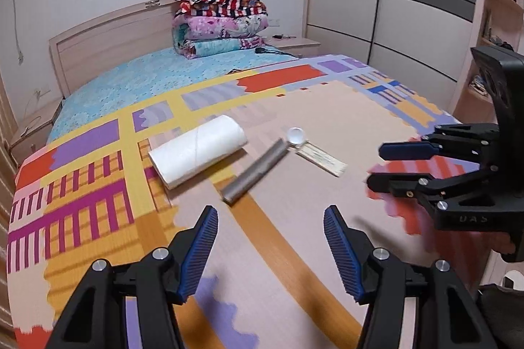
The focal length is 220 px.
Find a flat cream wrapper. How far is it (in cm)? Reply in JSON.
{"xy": [321, 156], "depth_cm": 24.9}
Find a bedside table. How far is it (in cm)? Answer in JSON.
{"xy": [294, 45], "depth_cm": 180.7}
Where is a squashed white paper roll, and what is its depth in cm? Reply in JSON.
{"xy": [197, 151], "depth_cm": 20.7}
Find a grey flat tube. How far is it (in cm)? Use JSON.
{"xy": [254, 171], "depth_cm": 21.5}
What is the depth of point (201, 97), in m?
0.338
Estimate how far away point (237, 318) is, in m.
0.125
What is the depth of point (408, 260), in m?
0.157
